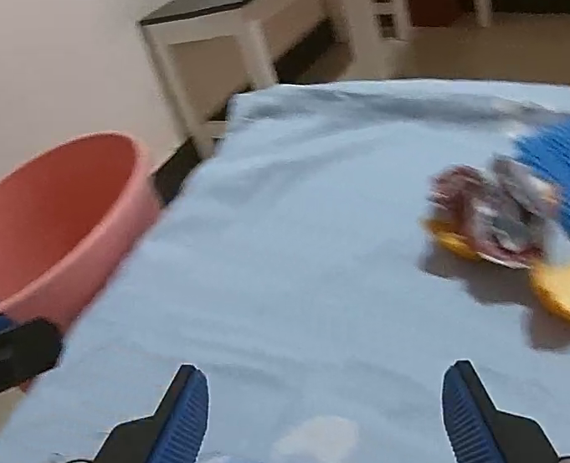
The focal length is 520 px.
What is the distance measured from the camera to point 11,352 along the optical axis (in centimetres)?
14.6

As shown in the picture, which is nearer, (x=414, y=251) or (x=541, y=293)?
(x=541, y=293)

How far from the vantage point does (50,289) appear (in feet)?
0.951

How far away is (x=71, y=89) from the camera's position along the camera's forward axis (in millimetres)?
1006

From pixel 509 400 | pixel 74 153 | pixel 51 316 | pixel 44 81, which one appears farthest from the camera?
pixel 44 81

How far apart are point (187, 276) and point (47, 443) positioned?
12.8 centimetres

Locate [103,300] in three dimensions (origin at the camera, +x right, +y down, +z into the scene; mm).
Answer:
(-111, 42, 300)

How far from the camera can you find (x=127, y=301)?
297mm

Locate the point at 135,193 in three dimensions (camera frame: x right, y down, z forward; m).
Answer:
(-0.100, -0.025, 0.334)

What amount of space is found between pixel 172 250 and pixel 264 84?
83.5 cm

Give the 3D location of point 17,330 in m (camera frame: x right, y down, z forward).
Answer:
(-0.091, 0.032, 0.155)

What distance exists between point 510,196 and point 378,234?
0.277 feet

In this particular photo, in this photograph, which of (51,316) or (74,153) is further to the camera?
(74,153)

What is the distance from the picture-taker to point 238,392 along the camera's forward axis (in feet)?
0.770

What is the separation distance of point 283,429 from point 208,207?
172mm

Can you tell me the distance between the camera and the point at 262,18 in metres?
1.035

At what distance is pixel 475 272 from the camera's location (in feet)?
0.807

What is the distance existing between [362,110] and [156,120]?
95.2 cm

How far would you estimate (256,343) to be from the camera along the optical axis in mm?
254

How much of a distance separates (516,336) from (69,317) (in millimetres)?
260

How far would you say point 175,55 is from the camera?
1.200 m

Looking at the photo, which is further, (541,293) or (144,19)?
(144,19)

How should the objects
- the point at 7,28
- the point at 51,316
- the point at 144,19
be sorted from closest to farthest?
the point at 51,316 → the point at 7,28 → the point at 144,19
